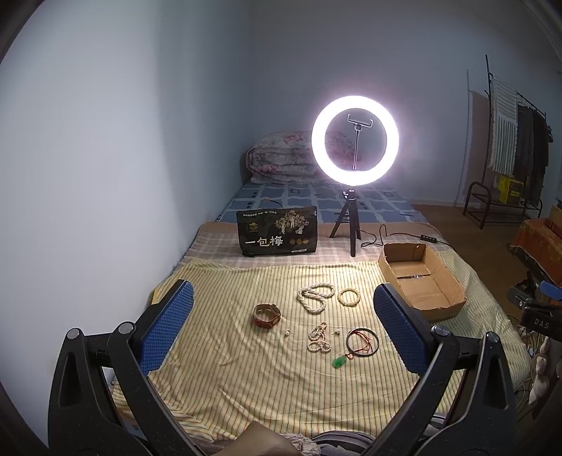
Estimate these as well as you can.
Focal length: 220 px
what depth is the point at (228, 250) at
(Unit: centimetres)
Approximately 69.0 centimetres
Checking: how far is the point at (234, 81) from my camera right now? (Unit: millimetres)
Approximately 1073 millimetres
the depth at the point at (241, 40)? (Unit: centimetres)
Approximately 108.6 centimetres
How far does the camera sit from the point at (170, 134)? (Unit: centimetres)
Approximately 55.4 centimetres
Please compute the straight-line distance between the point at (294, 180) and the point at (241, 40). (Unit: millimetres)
Approximately 1082 millimetres
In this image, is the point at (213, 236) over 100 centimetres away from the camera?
No
